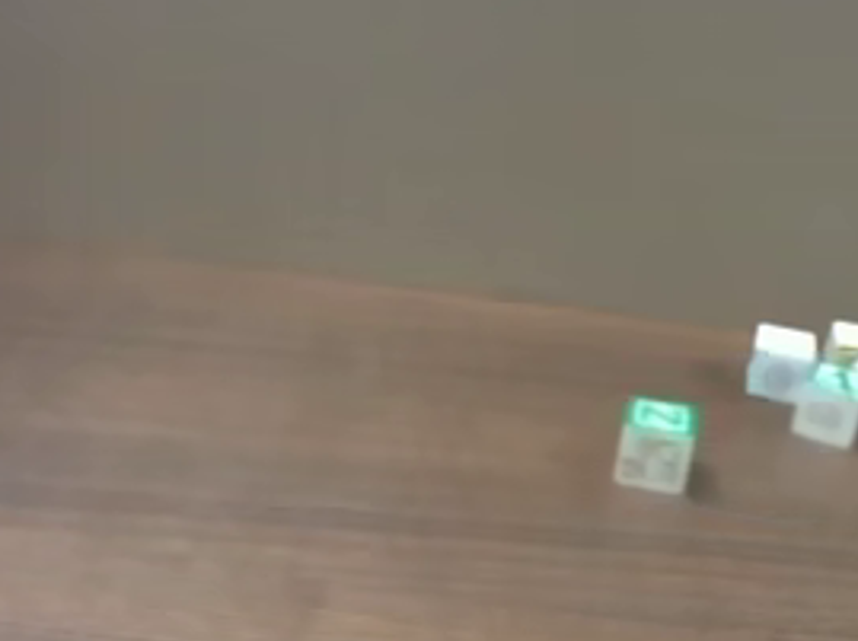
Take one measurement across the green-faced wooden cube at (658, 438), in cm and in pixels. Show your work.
Physical size ≈ 3.9 cm
Edges: (648, 490), (666, 402)
Size in the image = √((666 − 648)² + (490 − 402)²) = 90 px
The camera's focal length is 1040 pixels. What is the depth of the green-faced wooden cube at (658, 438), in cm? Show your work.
Depth = focal length × physical size ÷ size in the image = 1040 × 3.9 ÷ 90 = 45.1 cm
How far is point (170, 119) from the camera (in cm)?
57.9
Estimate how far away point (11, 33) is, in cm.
55.9
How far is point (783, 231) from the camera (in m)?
0.59
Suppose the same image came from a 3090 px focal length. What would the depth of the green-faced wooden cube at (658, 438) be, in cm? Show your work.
Depth = focal length × physical size ÷ size in the image = 3090 × 3.9 ÷ 90 = 133.9 cm
